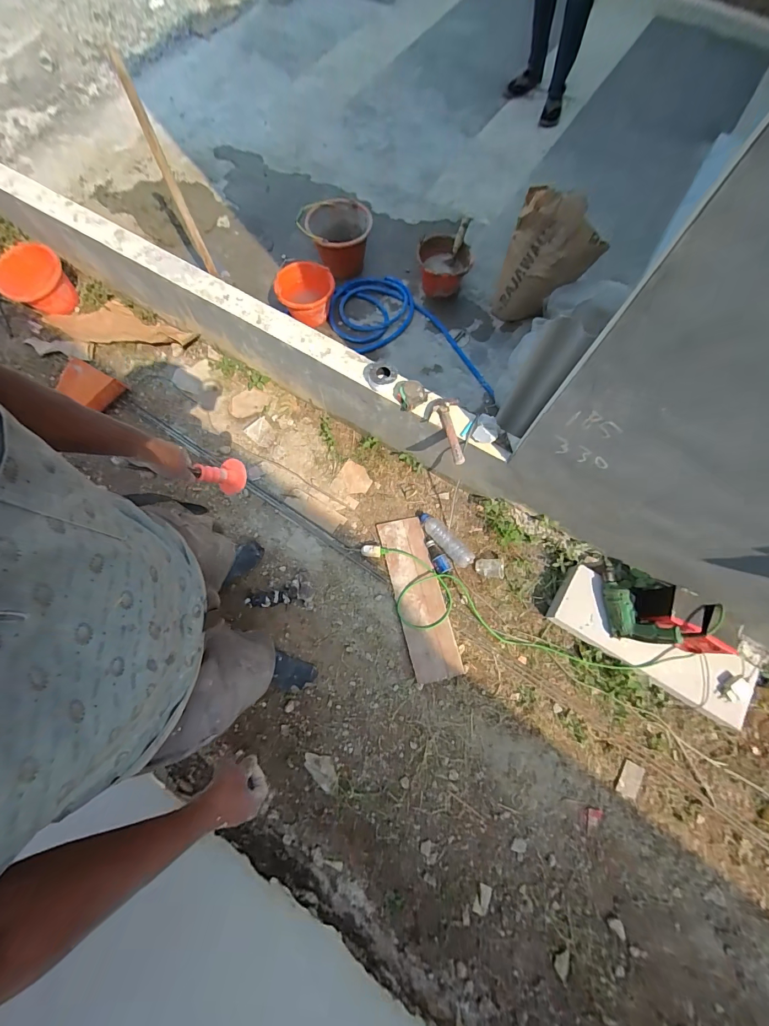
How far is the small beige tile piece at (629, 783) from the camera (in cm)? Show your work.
Edges: (636, 764), (623, 798)
True size ≈ 10.8 cm
Size in the image = √((636 − 623)² + (798 − 764)²) = 36 px
Focal length ≈ 380 px
Distance from the camera = focal length × true size / size in the image = 380 × 10.8 / 36 = 114.0 cm
